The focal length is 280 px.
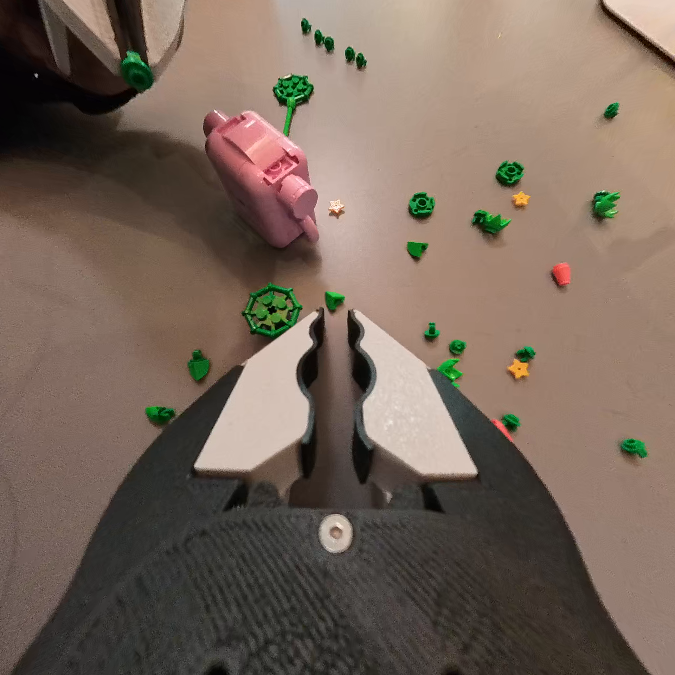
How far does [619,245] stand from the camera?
168mm

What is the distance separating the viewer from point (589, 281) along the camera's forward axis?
0.16 m

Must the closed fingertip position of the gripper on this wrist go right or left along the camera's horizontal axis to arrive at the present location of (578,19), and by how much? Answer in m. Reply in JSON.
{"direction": "right", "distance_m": 0.194}

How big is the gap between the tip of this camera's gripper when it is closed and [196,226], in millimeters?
111

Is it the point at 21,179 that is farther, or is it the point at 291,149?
the point at 21,179

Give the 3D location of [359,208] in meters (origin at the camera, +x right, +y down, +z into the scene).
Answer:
(0.014, -0.083, 0.182)

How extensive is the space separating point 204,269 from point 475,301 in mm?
161

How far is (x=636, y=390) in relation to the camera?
144 mm

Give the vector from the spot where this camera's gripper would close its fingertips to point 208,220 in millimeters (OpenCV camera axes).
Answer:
(-83, -61, 30)

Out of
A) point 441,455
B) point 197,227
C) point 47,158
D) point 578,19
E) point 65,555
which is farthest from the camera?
point 578,19

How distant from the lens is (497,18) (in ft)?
0.76

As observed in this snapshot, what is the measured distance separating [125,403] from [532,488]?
0.586 ft

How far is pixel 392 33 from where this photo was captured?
231mm

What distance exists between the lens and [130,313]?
0.543 feet

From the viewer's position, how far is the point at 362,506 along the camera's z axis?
0.13 metres

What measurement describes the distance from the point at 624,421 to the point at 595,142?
0.18 meters

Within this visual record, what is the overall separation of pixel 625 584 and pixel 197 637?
17.5 centimetres

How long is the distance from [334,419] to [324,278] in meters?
0.08

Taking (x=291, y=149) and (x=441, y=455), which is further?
(x=291, y=149)

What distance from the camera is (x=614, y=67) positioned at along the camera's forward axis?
21.1 centimetres

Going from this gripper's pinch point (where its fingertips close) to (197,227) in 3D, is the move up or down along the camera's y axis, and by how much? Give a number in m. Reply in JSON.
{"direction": "up", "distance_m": 0.056}

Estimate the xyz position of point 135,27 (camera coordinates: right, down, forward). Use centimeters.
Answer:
(-5.8, -8.9, 8.1)

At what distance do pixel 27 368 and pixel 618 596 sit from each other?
307 millimetres

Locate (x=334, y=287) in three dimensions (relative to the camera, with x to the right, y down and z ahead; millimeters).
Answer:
(-2, -30, 167)

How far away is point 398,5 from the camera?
24.1cm

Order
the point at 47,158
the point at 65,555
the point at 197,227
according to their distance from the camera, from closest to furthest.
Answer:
the point at 65,555
the point at 197,227
the point at 47,158

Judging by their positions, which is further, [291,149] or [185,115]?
[185,115]
